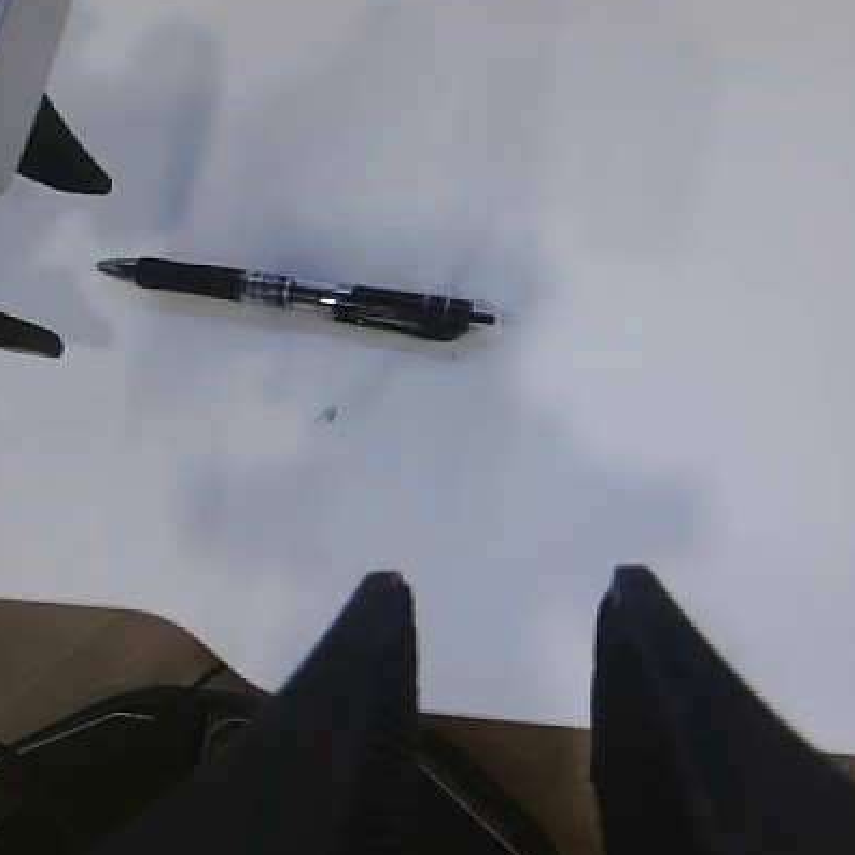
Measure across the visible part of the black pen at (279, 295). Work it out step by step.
Real size ≈ 14.4 cm
Opposite edges: (99, 270), (487, 325)
Size in pixels = √((487 − 99)² + (325 − 270)²) = 392 px
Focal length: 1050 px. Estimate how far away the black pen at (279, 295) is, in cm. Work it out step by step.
Distance from the camera = focal length × real size ÷ size in pixels = 1050 × 14.4 ÷ 392 = 38.6 cm
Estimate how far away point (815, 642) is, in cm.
34.6
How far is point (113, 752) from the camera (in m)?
0.964
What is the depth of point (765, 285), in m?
0.376
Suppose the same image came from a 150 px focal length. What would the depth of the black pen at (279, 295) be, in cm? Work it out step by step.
Distance from the camera = focal length × real size ÷ size in pixels = 150 × 14.4 ÷ 392 = 5.5 cm
